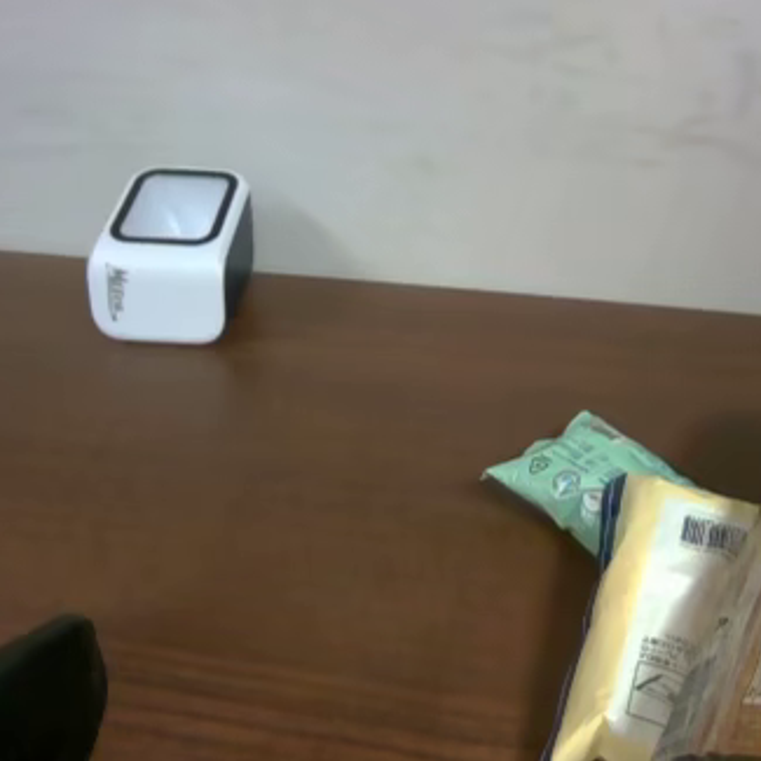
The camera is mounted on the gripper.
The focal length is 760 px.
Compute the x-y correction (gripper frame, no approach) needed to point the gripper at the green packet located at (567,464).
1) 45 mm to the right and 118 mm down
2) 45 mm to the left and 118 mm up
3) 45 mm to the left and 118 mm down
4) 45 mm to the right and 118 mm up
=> 1) 45 mm to the right and 118 mm down
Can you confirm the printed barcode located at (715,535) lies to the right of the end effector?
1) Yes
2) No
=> 1) Yes
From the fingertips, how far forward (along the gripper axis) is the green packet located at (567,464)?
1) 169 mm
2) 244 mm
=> 2) 244 mm
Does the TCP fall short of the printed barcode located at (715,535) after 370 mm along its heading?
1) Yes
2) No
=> 2) No
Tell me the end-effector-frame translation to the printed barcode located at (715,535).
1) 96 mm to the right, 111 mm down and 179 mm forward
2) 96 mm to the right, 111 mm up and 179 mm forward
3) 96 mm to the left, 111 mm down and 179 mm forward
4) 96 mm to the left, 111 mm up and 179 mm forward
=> 1) 96 mm to the right, 111 mm down and 179 mm forward
